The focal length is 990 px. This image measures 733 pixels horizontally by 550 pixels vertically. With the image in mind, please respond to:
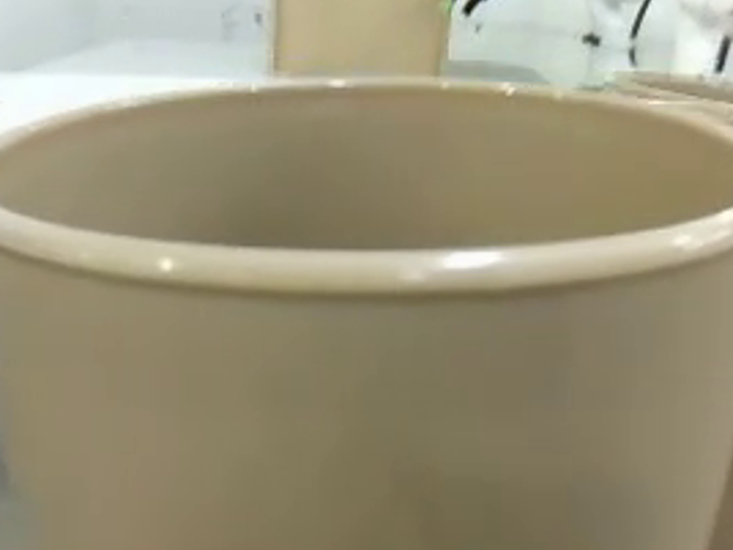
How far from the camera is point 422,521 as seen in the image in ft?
0.210

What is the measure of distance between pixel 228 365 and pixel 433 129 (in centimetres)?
7.1

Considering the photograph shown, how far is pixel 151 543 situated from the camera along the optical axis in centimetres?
6.8

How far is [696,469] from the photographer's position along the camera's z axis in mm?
75

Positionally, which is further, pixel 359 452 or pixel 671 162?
pixel 671 162

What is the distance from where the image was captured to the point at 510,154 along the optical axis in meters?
0.121

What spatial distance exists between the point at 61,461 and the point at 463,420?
3.1 centimetres

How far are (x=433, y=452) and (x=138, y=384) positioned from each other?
19 mm

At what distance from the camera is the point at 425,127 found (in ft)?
0.407

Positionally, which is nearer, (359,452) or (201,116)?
(359,452)

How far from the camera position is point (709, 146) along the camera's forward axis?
3.79 inches

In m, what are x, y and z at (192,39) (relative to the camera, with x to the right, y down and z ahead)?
(-0.587, -0.818, 3.328)

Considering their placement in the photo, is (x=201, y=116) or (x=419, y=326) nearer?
(x=419, y=326)

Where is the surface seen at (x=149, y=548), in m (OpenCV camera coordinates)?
(-0.016, 0.020, 0.069)

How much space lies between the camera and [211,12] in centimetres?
330.8

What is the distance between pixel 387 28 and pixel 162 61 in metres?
0.639

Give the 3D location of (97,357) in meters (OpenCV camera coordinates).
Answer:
(-0.018, 0.005, 0.063)

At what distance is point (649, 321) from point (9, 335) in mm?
44

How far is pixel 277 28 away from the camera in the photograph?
2.143 metres

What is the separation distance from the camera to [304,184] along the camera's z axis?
0.125 m
